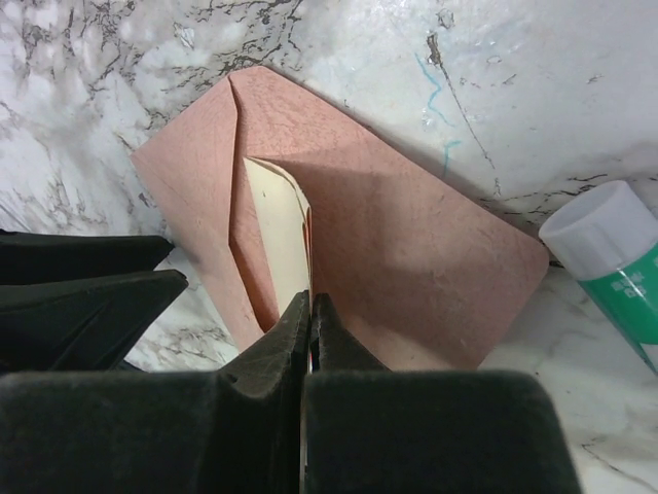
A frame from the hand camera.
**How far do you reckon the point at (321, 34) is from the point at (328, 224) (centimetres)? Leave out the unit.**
6.0

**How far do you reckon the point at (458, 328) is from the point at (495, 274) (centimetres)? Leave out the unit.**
2.6

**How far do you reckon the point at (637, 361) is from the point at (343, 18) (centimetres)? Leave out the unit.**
12.2

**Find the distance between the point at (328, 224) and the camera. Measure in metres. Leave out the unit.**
0.144

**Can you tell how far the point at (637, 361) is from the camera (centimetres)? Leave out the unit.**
10.7

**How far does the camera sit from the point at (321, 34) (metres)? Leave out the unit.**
0.115

